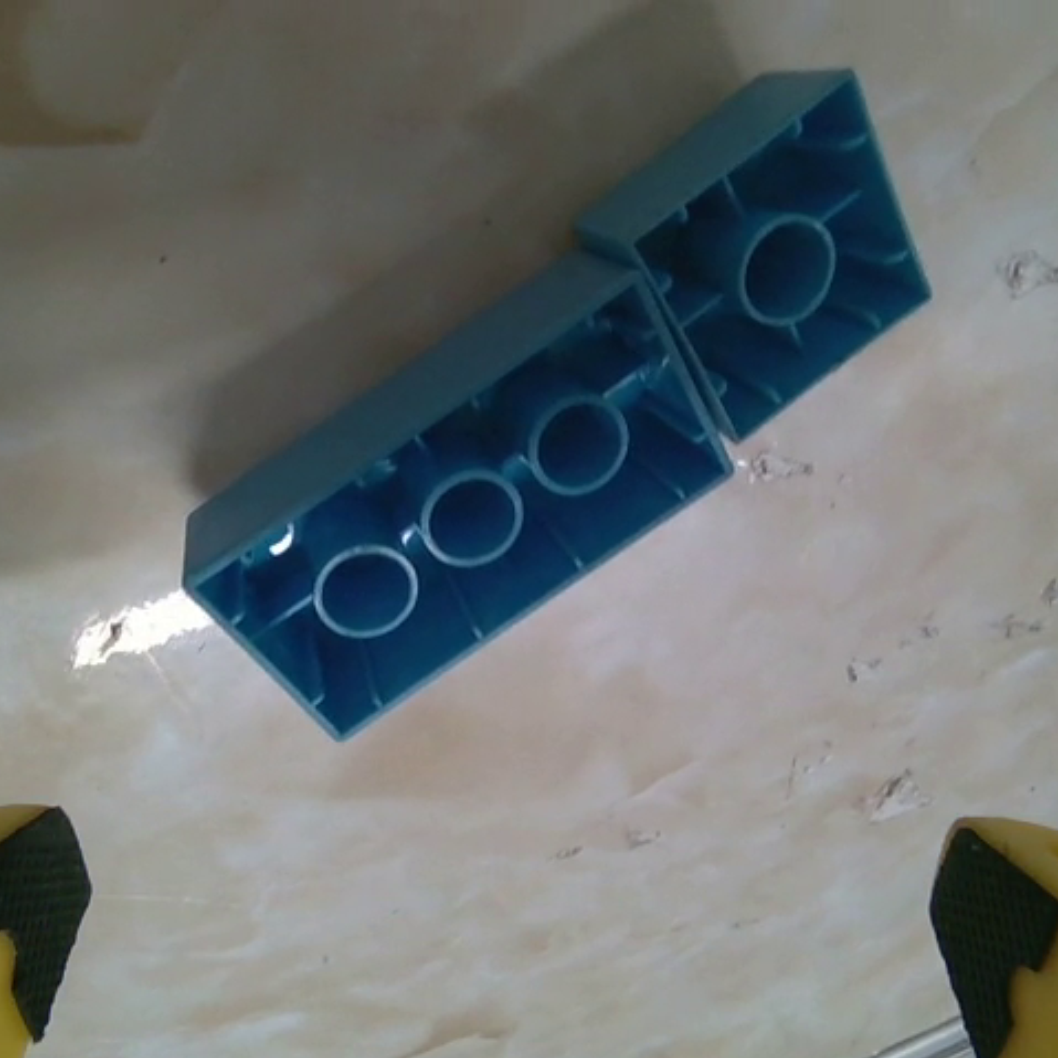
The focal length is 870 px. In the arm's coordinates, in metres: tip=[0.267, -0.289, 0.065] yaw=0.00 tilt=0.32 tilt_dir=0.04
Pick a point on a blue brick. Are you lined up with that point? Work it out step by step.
Blue brick: pixel (765, 233)
Spot straight below the gripper: (402, 622)
Gap right in the image ≈ 0.040 m
Gap up in the image ≈ 0.060 m
Image right, in the arm's axes = (cos(yaw), sin(yaw)) = (cos(0.00), sin(0.00)) = (1.000, 0.000)
Image up, in the arm's axes = (-sin(yaw), cos(yaw)) = (0.000, 1.000)
Move = gap right × image right + gap up × image up = 0.040 × (1.000, 0.000) + 0.060 × (0.000, 1.000) = (0.040, 0.060) m
Goal = tip + move = (0.267, -0.289) + (0.040, 0.060) = (0.307, -0.229) m
Length of the move = √(0.040² + 0.060²) = 0.072 m
Lined up (within 0.02 m)? 0.072 ≥ 0.02, so no
